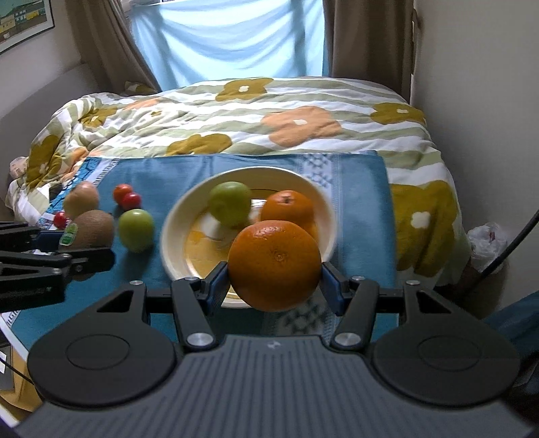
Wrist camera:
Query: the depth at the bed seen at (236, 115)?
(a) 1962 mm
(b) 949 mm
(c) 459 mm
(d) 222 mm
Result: b
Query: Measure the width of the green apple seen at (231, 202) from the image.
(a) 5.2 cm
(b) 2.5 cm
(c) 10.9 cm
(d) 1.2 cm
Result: a
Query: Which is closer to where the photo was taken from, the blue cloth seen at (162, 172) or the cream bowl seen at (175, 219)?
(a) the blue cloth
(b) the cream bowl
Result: b
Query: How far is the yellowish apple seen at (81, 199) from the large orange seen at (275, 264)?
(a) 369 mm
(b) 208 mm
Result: a
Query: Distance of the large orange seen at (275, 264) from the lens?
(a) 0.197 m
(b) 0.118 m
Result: b
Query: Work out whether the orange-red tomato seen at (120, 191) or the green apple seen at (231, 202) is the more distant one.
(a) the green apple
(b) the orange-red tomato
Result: b
